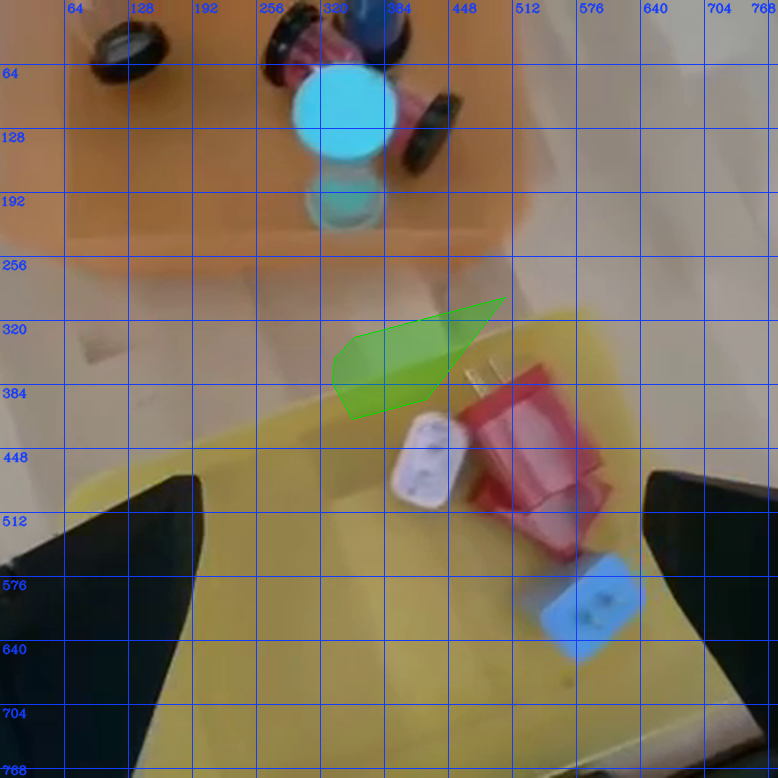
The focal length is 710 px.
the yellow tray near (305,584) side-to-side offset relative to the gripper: left: 41 millimeters
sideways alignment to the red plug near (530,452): right: 64 millimeters
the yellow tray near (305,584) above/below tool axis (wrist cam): down: 166 millimeters
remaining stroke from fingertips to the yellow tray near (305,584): 206 millimeters
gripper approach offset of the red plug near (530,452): 192 millimeters
